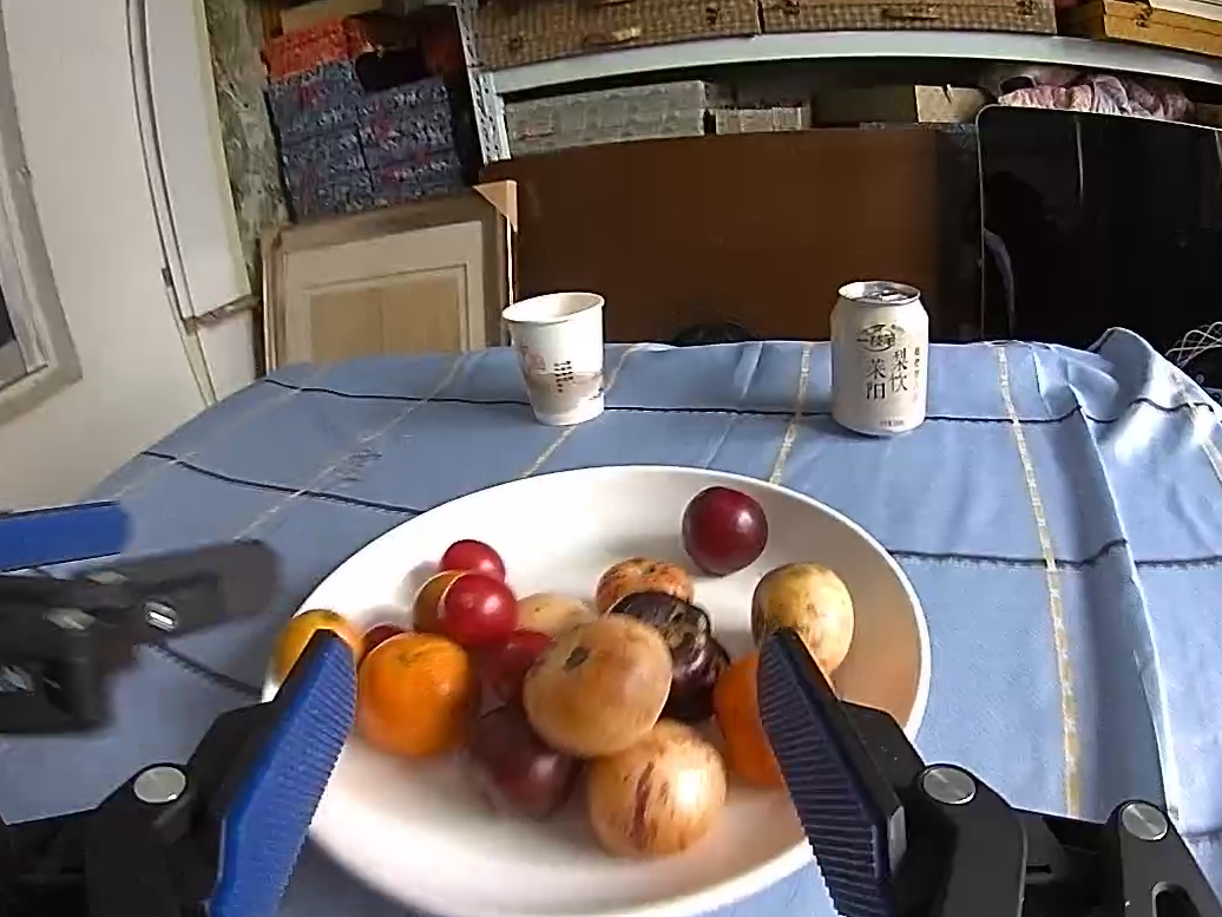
* **the paper cup grasp width:** 6.0 centimeters
* **the paper cup actual length:** 10.2 centimeters
* **farther from viewpoint the drink can vs the paper cup:** the paper cup
